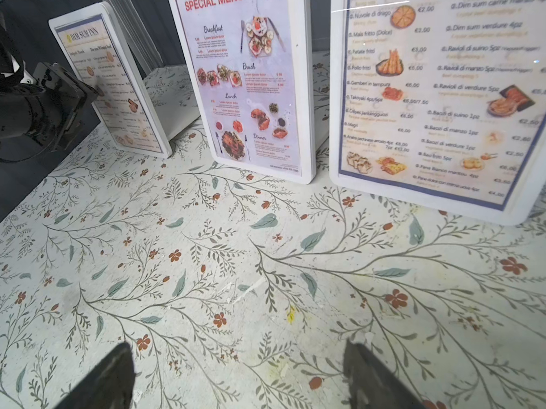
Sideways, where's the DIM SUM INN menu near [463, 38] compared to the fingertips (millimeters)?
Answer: That's 153 millimeters right.
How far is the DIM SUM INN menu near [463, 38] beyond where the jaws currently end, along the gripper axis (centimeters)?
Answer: Around 15.9 centimeters forward.
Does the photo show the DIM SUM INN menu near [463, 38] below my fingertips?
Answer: No.
